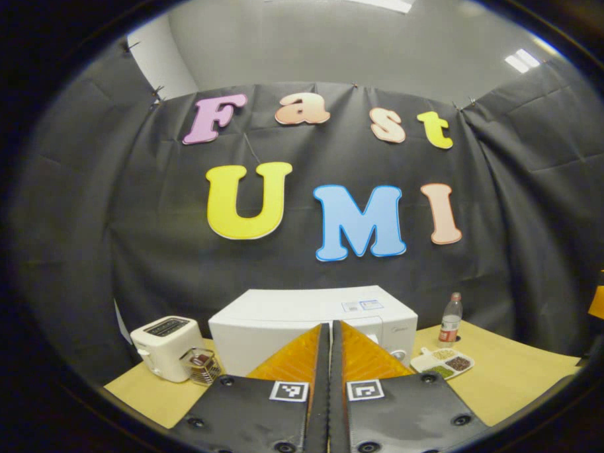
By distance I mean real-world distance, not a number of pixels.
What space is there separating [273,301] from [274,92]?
108.7cm

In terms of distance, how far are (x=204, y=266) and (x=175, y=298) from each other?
0.693 feet

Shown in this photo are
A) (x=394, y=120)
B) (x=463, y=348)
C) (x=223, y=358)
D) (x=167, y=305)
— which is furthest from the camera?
(x=394, y=120)

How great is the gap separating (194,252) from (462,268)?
1.126m

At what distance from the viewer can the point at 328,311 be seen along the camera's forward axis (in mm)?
427

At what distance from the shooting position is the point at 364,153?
0.834 m

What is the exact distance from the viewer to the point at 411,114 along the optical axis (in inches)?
35.00

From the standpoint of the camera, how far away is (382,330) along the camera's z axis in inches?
13.48

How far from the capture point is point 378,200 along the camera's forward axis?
2.621ft

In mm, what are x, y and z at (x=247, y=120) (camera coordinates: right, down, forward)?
(-272, -562, 855)

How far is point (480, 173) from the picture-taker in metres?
0.813

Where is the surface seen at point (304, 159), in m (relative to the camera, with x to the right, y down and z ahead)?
(0.006, -0.308, 0.823)

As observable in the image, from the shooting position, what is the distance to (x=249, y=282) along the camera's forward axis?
732 mm

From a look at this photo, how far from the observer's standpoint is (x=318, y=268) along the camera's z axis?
758 mm

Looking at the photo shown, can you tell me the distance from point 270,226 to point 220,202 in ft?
0.736

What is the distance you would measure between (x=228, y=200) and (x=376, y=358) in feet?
2.538

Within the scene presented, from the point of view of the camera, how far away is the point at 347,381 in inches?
2.59

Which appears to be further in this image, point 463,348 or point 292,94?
point 292,94

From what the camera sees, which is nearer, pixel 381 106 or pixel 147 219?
pixel 147 219

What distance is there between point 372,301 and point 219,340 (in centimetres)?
37.0

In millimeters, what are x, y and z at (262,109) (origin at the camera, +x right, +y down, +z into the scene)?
(-210, -639, 870)

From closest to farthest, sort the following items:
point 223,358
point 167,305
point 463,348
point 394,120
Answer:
1. point 223,358
2. point 463,348
3. point 167,305
4. point 394,120

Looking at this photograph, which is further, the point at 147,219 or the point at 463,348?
the point at 147,219
